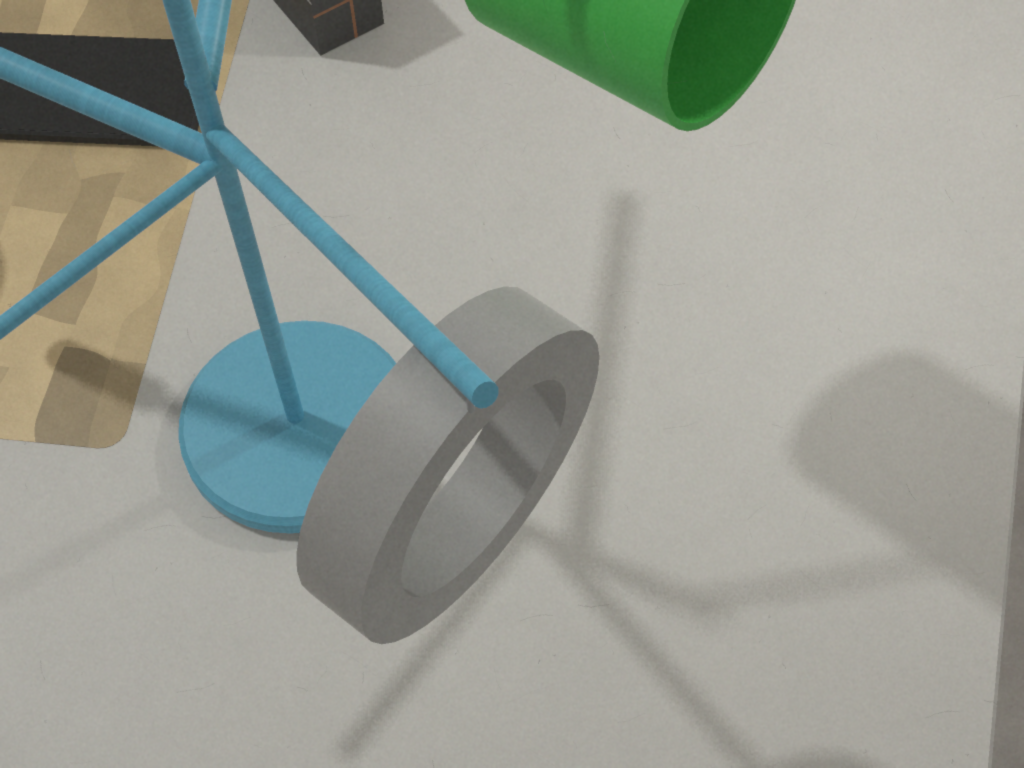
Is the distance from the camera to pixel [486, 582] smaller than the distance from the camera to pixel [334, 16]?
yes

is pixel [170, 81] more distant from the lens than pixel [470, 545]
yes

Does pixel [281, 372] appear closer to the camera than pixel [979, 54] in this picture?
yes

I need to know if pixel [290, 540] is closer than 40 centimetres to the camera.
no

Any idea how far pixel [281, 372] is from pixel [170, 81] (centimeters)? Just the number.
24.1

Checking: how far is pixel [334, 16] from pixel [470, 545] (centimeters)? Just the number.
43.4

